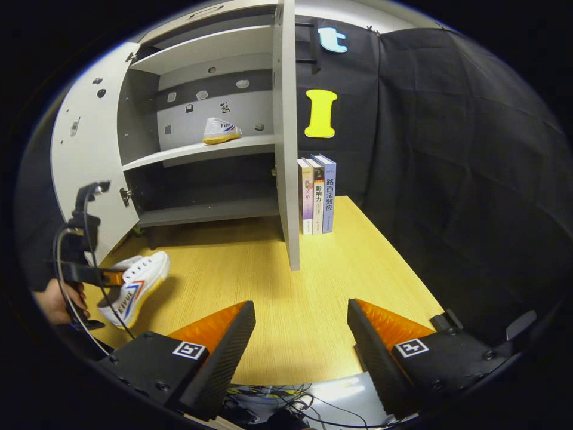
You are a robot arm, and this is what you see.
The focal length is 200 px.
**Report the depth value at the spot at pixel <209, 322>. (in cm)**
roughly 10.1 centimetres

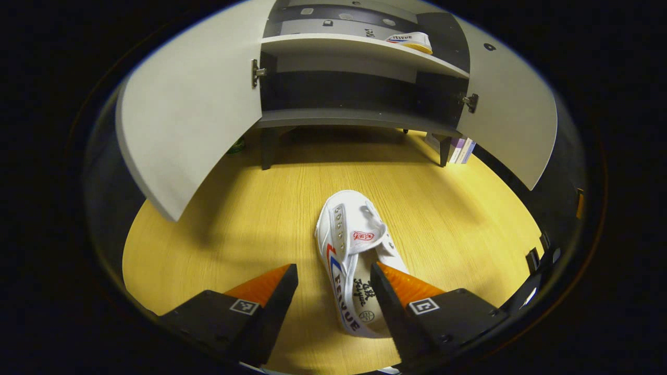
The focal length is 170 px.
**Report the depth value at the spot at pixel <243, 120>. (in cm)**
roughly 18.3 centimetres

